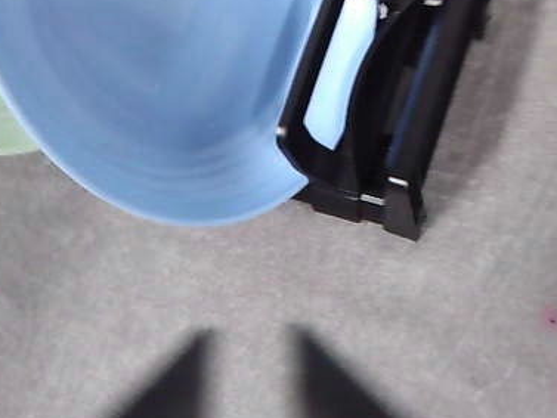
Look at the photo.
A string stretched from the blue plate located at x=151, y=14 to the point at x=180, y=310 would measure 0.140 m.
In the comparison between the blue plate located at x=151, y=14 and the point at x=180, y=310, the closer to the camera is the blue plate located at x=151, y=14.
In camera coordinates, the point at x=528, y=76 has a depth of 0.318 m.
Looking through the camera, the point at x=443, y=68 is about 0.246 m away.
In this photo, of the point at x=48, y=79 and the point at x=463, y=328, the more distant one is the point at x=463, y=328.
